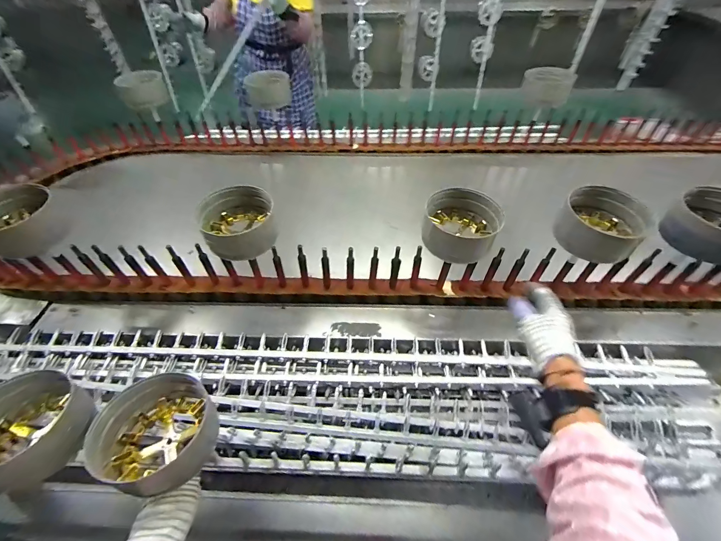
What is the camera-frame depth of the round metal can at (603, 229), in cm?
59.8
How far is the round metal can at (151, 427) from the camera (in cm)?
43.5
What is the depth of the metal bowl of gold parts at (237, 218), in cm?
61.4
